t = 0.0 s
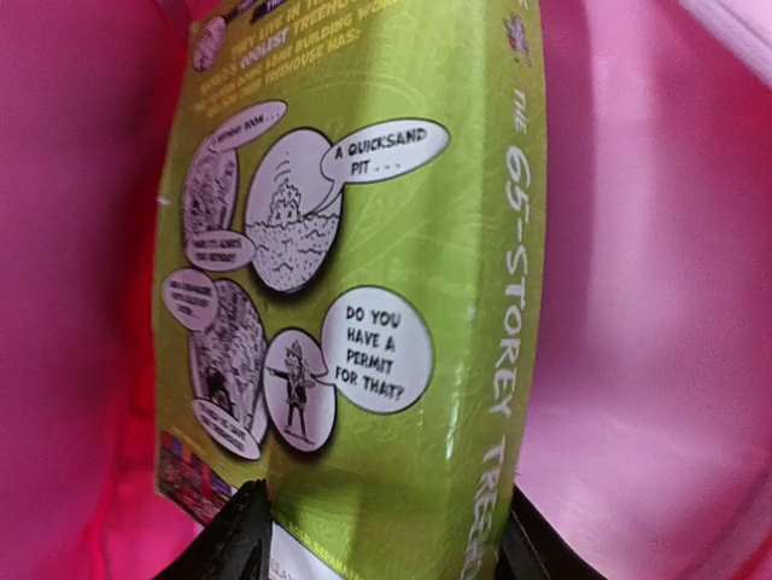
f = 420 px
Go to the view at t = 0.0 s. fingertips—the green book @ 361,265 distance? 0.062 m.
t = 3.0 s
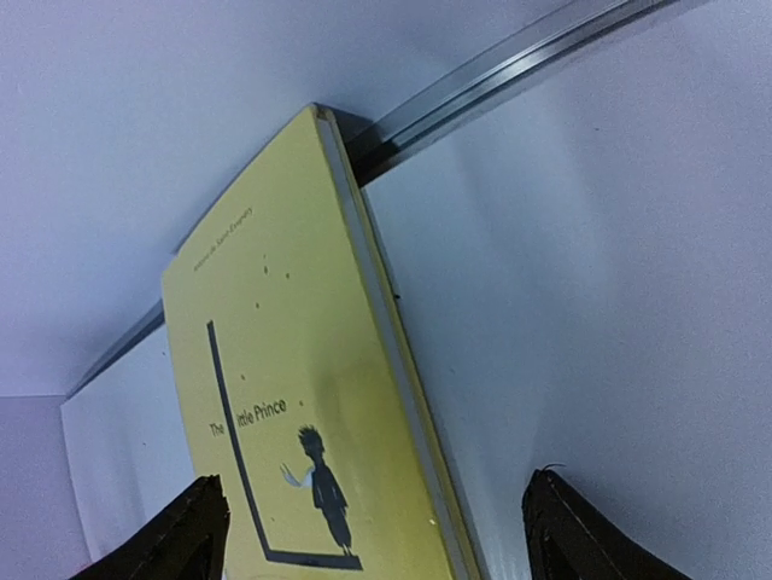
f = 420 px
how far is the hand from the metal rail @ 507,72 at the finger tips 0.131 m.
